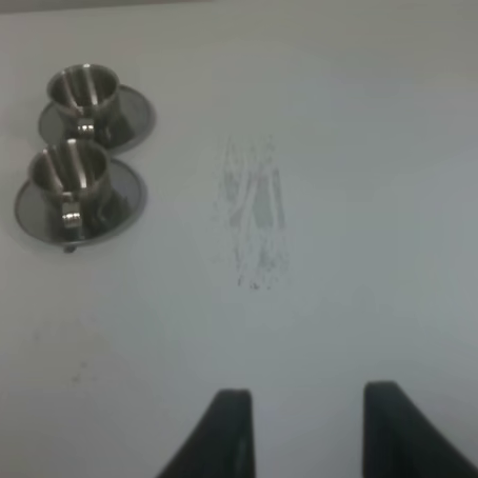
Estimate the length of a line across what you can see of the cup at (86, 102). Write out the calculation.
Actual size: about 5.1 cm
Opposite edges: (53, 102), (119, 102)
Size in pixels = 119 - 53 = 66 px
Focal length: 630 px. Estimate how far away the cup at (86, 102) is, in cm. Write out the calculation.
Depth = focal length * actual size / size in pixels = 630 * 5.1 / 66 = 48.7 cm
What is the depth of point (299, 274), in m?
0.453
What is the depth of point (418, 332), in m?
0.423
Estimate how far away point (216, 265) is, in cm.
45.7
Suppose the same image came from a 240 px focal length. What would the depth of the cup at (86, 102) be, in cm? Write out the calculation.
Depth = focal length * actual size / size in pixels = 240 * 5.1 / 66 = 18.5 cm
